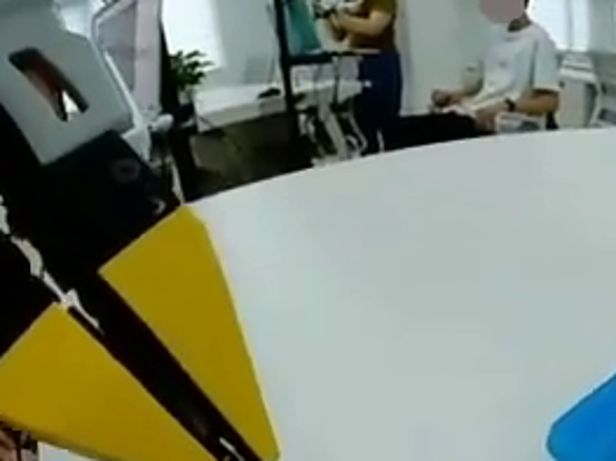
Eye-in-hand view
Query: Roughly how far is the spot at <101, 15> from the spot at <598, 303> in the actual scene?
a) 91 cm
b) 57 cm
Result: a
Query: What's the difference between how far the spot at <467, 223> is and how far the spot at <598, 303> is from the camera?
a) 32 cm
b) 16 cm
Result: b
Query: Checking: how far is the spot at <115, 160> from the spot at <467, 223>?
a) 43 cm
b) 23 cm
Result: a
Query: Identify whichever of the spot at <115, 160> and the spot at <190, 62> lies farther from the camera.
a) the spot at <115, 160>
b) the spot at <190, 62>
Result: b
Query: Quick check: how far is the spot at <190, 62> from the spot at <55, 64>?
a) 187 cm
b) 310 cm
c) 514 cm
d) 113 cm
Result: b
Query: Could you check which is nearer to the camera, the spot at <55, 64> or the spot at <101, 15>?
a) the spot at <101, 15>
b) the spot at <55, 64>
Result: b
